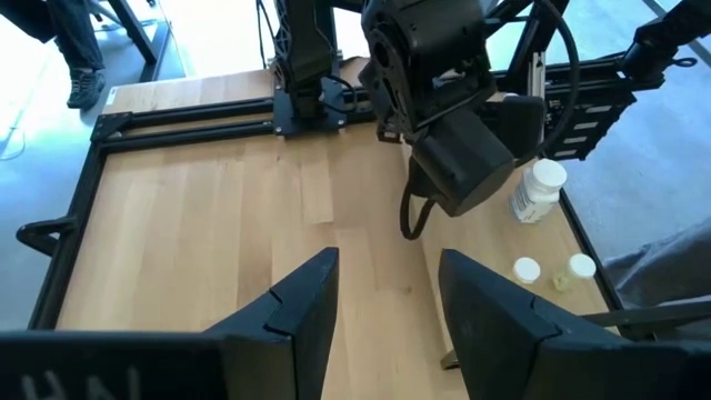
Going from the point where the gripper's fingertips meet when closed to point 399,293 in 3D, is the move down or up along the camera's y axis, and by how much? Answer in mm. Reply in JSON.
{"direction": "down", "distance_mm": 102}

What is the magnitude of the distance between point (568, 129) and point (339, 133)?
0.448 metres

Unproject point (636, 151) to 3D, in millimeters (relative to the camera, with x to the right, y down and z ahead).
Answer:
(1210, -222, 1552)

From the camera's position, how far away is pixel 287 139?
2.040 feet

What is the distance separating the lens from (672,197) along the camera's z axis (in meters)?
1.420

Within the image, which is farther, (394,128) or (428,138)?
(394,128)

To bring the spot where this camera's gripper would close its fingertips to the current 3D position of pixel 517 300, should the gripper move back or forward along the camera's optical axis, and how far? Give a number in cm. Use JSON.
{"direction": "back", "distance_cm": 3.8}

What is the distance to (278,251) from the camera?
51.2 cm

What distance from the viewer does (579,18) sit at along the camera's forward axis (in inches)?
81.97

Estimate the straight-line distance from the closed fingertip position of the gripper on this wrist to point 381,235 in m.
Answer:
0.413

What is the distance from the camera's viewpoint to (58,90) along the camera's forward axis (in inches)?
78.20

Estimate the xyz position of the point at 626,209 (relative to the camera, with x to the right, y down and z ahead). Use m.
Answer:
(1.048, 0.027, 1.395)

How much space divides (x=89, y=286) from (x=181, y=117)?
1.014 feet

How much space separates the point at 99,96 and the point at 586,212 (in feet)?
7.878

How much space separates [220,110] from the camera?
639 mm

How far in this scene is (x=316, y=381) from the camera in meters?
0.074

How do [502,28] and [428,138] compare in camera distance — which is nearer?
[428,138]

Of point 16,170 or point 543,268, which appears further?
point 16,170

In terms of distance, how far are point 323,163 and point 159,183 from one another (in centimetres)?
26.8

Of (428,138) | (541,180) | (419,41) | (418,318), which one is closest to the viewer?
(419,41)

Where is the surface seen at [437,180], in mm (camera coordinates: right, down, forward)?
(61, -17, 280)

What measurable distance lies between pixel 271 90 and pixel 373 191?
295mm

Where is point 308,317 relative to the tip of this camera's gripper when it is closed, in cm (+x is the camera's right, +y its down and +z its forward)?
(-1.9, 0.2, -4.5)

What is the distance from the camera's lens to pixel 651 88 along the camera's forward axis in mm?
643

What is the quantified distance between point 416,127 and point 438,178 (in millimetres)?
42

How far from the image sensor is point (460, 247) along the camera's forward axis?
0.469 meters

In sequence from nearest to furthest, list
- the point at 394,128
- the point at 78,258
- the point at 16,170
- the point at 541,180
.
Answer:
the point at 394,128 < the point at 541,180 < the point at 78,258 < the point at 16,170
